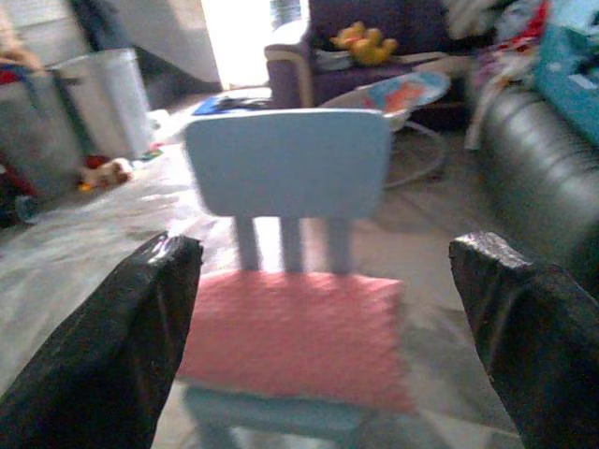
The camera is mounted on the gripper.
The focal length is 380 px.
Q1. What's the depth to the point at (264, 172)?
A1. About 65.9 centimeters.

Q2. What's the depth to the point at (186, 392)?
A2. About 59.5 centimeters.

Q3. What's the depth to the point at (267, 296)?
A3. About 65.6 centimeters.

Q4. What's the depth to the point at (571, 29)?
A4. About 87.5 centimeters.

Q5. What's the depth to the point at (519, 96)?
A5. About 109.5 centimeters.

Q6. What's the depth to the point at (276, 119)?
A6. About 62.1 centimeters.

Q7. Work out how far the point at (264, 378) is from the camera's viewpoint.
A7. That's 55.4 centimeters.

